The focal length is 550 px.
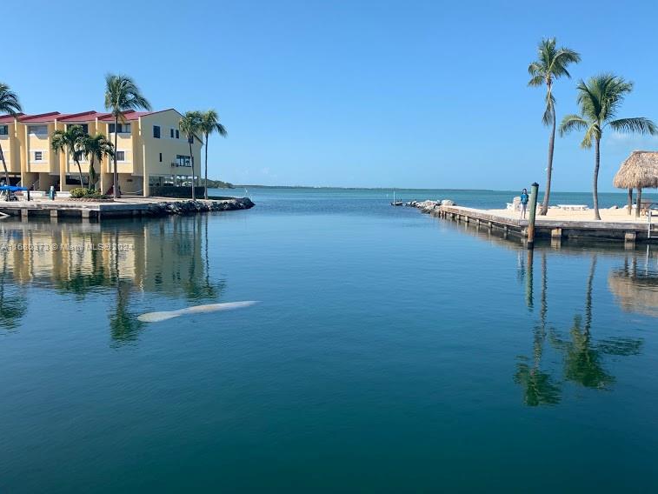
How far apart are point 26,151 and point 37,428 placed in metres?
72.2

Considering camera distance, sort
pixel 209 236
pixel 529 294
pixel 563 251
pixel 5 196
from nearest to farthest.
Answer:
pixel 529 294, pixel 563 251, pixel 209 236, pixel 5 196

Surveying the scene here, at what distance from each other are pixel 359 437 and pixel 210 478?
7.48ft

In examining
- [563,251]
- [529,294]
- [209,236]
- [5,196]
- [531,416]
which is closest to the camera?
[531,416]

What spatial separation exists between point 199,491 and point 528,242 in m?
29.5

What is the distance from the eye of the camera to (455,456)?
7.80 meters

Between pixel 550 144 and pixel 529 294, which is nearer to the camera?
pixel 529 294

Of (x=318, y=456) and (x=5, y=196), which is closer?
(x=318, y=456)

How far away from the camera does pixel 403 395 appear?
32.3 feet

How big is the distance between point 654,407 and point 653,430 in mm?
992

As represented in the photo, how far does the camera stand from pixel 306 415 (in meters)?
9.03

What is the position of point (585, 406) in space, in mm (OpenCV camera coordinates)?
(4401, 2738, 9457)

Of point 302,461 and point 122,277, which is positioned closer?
point 302,461

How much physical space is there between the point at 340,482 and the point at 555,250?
27.8 metres

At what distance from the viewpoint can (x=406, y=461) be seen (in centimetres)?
766

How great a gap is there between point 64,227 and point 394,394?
40375 millimetres

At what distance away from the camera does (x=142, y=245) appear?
31.9 metres

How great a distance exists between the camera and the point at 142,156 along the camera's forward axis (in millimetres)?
66669

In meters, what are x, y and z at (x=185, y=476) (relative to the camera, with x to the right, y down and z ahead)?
(-1.89, 3.02, 7.25)

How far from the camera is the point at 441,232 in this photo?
147 ft

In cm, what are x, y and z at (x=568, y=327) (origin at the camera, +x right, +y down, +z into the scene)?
(632, 212, 1451)

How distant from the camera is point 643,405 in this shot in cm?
948

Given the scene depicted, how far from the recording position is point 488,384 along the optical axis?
10346mm
